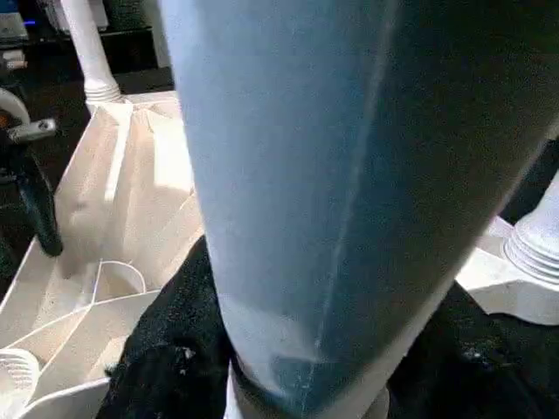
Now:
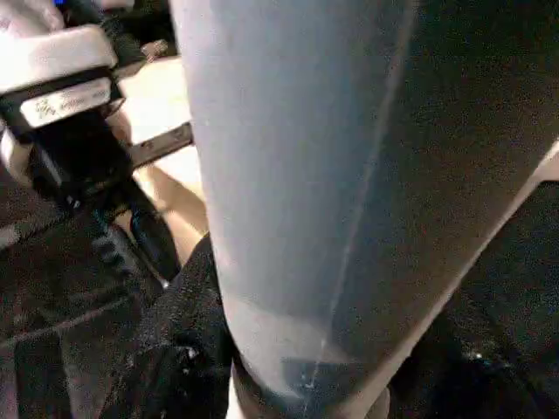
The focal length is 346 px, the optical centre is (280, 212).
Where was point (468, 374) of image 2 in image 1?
on the gripper
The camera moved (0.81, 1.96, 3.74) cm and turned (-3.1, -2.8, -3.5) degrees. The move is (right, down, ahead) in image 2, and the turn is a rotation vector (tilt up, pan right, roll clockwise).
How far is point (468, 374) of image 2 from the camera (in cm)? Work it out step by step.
Same point in image 1: it moves with the camera, so can't triangulate
Depth ~ 6.9 cm
